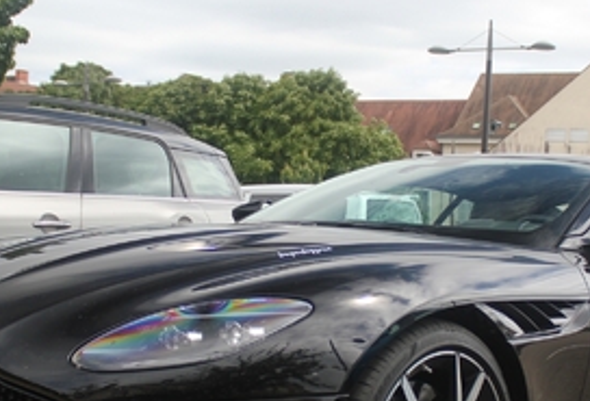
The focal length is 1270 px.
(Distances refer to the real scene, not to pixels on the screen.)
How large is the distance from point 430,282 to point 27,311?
1.09 m

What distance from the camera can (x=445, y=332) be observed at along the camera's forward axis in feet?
11.2

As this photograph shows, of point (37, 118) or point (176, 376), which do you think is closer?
point (176, 376)

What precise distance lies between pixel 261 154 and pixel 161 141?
5448 cm

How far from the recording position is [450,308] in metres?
3.48

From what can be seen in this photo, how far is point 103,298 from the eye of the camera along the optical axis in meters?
3.26

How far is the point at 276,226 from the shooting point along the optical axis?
4.34 metres

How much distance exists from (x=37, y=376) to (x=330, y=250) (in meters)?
0.98

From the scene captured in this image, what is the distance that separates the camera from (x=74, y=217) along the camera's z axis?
22.9 feet

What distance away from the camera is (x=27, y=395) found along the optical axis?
3.08 m

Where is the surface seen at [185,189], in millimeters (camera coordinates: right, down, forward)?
(-676, -65, 7873)

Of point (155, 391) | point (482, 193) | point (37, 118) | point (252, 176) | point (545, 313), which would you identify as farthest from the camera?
point (252, 176)

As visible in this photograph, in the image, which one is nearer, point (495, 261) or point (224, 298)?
point (224, 298)

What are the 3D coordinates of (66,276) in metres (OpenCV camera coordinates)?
(-0.62, 0.21, 3.47)

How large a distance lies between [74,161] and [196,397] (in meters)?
4.39

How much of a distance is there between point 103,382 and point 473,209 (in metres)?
1.86

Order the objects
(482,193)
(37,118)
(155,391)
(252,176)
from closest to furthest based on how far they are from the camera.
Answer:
(155,391) < (482,193) < (37,118) < (252,176)

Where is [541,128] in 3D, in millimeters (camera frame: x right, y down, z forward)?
(13023, -3781, 66840)

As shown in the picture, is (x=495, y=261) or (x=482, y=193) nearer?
(x=495, y=261)

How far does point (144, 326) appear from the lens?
3.11 metres

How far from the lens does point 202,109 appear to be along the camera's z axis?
63535mm

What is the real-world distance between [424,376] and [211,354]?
0.66m

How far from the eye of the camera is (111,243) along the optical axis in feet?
12.6
